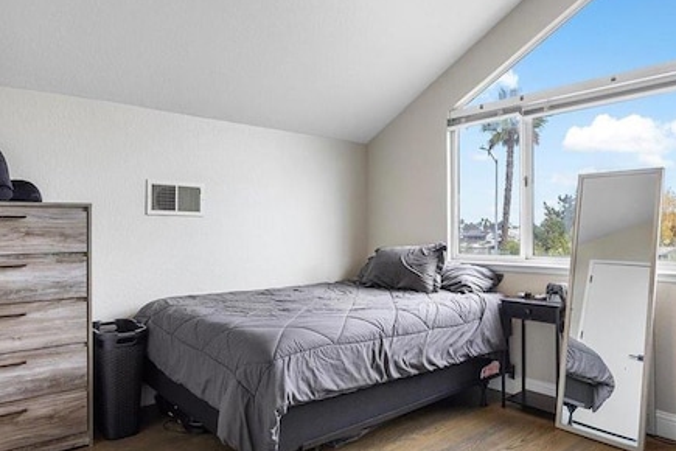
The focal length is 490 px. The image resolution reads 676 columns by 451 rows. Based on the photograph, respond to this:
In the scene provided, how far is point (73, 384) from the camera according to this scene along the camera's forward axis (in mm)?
2523

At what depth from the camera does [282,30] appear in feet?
9.97

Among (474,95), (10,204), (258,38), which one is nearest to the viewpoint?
(10,204)

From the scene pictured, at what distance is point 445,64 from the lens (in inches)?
151

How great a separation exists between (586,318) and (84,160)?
317 centimetres

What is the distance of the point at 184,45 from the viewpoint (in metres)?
2.93

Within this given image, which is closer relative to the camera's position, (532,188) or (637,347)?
(637,347)

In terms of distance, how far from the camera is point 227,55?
3.10 meters

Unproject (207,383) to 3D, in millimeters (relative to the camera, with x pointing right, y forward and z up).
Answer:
(-603, 2256, -732)

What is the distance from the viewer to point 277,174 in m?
3.94

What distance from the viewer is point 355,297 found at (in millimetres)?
3134

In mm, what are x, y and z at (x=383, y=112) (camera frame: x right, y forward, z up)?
(389, 4186, 963)

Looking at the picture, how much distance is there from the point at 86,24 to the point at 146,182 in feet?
3.29

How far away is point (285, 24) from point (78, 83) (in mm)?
1273

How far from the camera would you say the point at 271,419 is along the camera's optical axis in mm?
1918

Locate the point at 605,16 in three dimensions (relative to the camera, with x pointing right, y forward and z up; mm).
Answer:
(1709, 3104, 1333)

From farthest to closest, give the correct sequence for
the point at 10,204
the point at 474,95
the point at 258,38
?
the point at 474,95
the point at 258,38
the point at 10,204

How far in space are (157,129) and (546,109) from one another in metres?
2.65

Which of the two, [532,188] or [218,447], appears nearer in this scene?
[218,447]

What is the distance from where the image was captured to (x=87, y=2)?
2.51m

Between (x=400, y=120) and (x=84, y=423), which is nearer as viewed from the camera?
(x=84, y=423)

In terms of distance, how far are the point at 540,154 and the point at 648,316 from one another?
131cm

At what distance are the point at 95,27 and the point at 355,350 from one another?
2.17m
